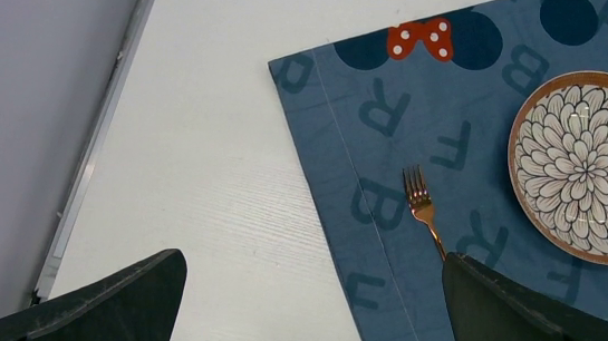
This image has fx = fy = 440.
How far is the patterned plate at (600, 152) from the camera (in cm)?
46.5
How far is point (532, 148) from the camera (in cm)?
46.2
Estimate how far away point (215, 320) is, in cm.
41.6
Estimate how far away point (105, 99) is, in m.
0.461
